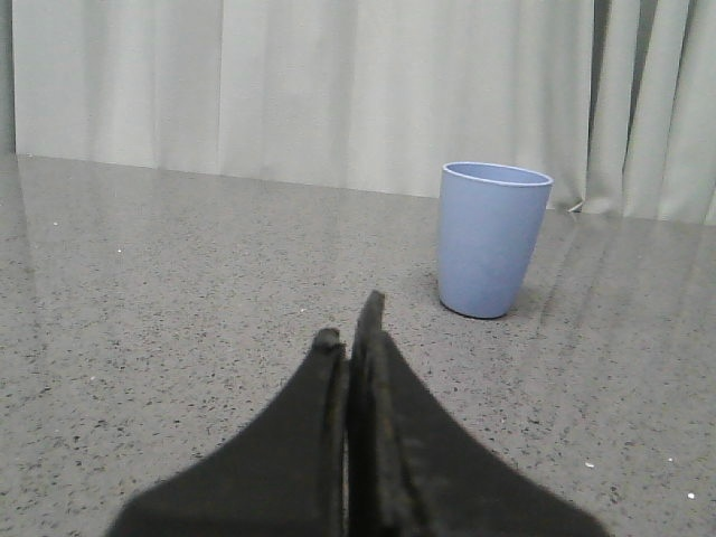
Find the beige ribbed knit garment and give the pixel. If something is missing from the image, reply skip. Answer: skip
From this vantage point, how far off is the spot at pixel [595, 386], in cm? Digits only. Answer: 33.3
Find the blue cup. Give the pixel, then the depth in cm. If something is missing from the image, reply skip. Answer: [492, 236], 37.8cm
